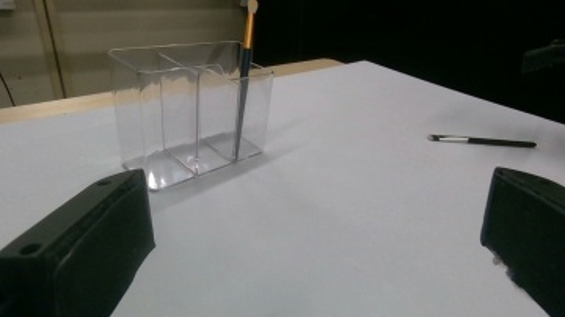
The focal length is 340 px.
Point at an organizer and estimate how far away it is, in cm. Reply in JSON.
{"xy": [179, 83], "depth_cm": 25.1}
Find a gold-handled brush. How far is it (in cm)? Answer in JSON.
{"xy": [247, 51], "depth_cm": 33.0}
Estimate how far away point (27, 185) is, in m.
0.268
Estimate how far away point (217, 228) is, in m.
0.255
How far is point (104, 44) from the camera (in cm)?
143.4
